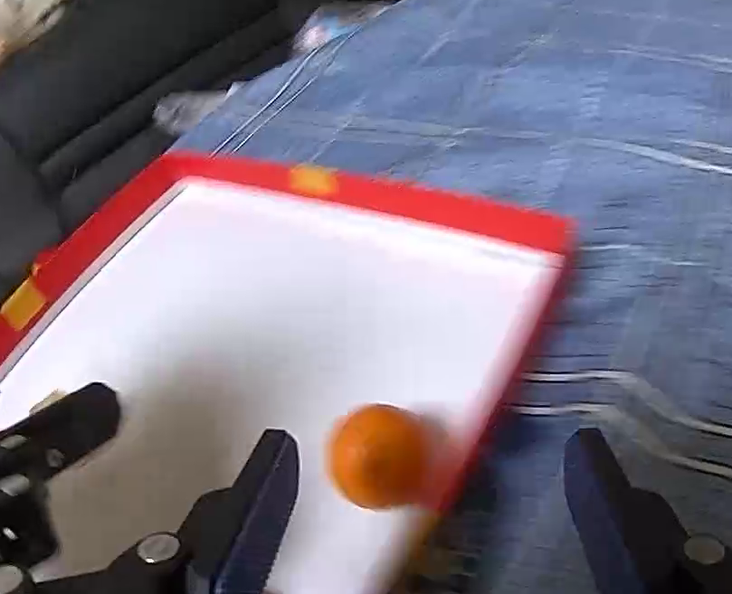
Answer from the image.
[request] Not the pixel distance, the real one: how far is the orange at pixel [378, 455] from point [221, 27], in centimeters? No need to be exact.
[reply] 112 cm
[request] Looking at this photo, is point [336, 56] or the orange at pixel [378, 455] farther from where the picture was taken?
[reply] Point [336, 56]
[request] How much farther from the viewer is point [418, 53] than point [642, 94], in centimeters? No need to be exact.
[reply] 12 cm
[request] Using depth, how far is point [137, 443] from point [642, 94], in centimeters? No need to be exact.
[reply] 31 cm
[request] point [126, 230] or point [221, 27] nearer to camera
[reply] Point [126, 230]
